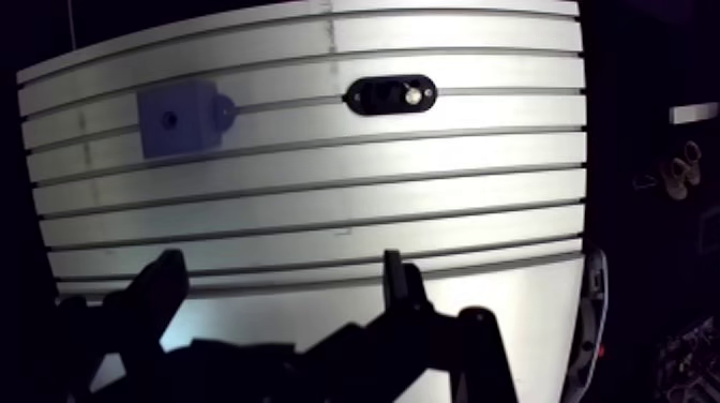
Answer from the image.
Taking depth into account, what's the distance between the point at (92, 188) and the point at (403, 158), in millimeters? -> 417
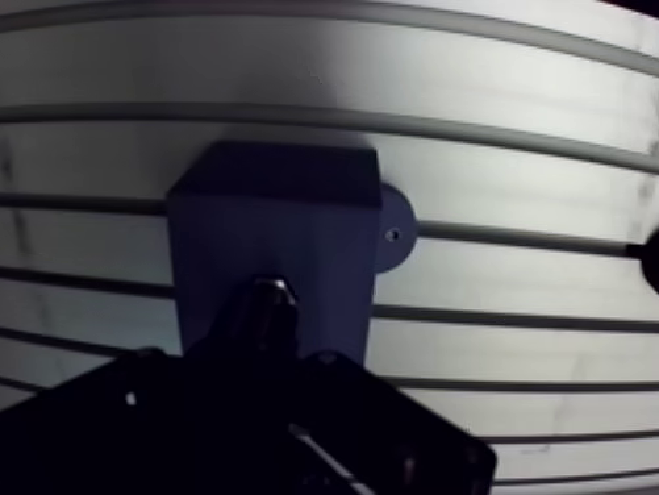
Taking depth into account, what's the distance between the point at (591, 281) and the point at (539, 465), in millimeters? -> 160
